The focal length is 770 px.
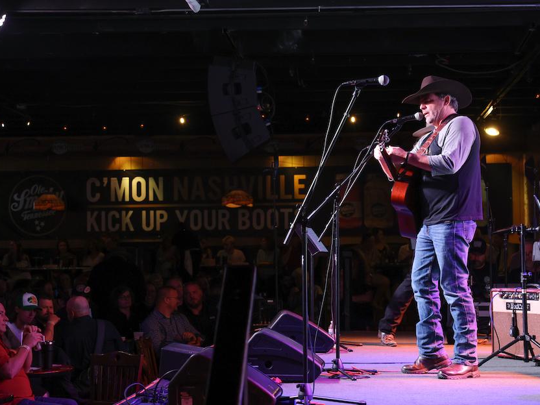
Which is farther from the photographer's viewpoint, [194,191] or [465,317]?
[194,191]

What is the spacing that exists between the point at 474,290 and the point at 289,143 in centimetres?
794

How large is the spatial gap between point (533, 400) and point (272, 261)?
1188cm

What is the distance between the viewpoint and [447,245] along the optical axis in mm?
4316

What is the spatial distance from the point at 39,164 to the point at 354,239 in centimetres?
744

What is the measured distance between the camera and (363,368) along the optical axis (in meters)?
5.01

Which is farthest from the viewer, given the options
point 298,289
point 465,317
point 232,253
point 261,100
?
point 232,253

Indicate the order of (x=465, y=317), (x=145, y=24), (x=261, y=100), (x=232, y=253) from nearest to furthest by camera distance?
(x=465, y=317) → (x=145, y=24) → (x=261, y=100) → (x=232, y=253)

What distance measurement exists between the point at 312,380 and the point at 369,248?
33.0 feet

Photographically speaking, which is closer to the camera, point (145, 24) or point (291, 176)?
point (145, 24)

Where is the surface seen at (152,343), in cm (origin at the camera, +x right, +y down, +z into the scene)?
(-109, 130, 708)

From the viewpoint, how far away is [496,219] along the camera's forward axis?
17009 mm

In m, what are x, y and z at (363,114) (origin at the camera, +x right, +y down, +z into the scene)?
(1.83, -1.72, 15.18)

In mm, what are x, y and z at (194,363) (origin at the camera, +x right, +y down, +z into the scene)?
(-325, 693, 3290)

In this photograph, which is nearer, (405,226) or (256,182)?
(405,226)

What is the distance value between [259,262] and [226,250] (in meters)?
1.02

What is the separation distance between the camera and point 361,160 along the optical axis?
4486mm

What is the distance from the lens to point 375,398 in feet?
12.5

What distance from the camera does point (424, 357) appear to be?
4.52 meters

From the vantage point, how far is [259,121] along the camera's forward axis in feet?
30.3

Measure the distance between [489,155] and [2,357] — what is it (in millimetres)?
14299

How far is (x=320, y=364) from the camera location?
440cm

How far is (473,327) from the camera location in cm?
437
